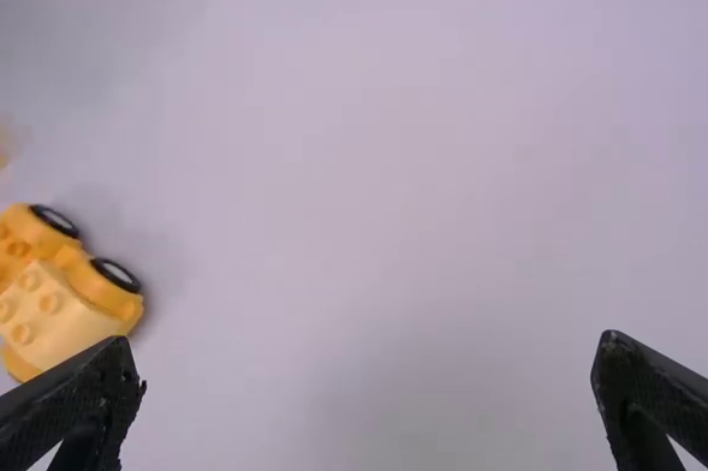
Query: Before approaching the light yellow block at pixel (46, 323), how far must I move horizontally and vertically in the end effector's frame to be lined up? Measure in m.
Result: left by 0.139, then down by 0.070
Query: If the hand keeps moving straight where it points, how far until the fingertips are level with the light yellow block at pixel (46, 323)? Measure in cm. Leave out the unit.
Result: 8.7
